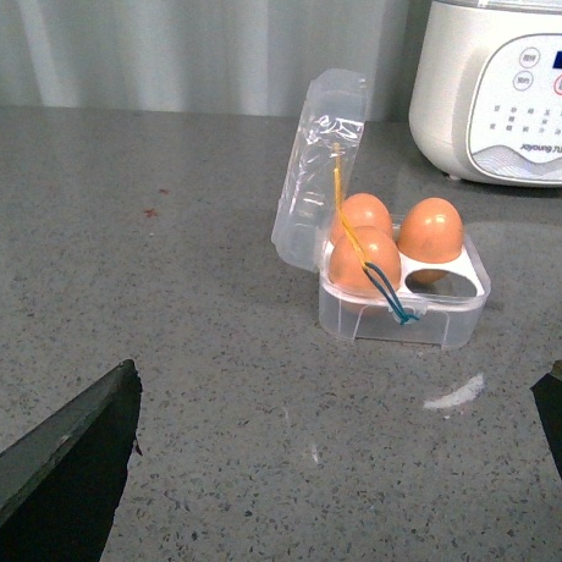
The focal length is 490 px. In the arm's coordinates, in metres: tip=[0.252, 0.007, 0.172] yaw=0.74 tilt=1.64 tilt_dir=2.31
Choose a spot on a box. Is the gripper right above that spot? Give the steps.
Box: at (395, 318)
Spot straight below the gripper: below the image
Offset right in the image ~ 0.049 m
Offset up in the image ~ 0.147 m
Image right, in the arm's axes = (cos(yaw), sin(yaw)) = (cos(0.74), sin(0.74)) = (0.738, 0.674)
Image up, in the arm's axes = (-sin(yaw), cos(yaw)) = (-0.674, 0.738)
Move = offset right * image right + offset up * image up = 0.049 * (0.738, 0.674) + 0.147 * (-0.674, 0.738) = (-0.063, 0.142) m
Goal = tip + move = (0.252, 0.007) + (-0.063, 0.142) = (0.189, 0.149) m
Length of the move = sqrt((-0.063)**2 + 0.142**2) = 0.155 m
Lined up (within 0.02 m)? 0.155 >= 0.02, so no
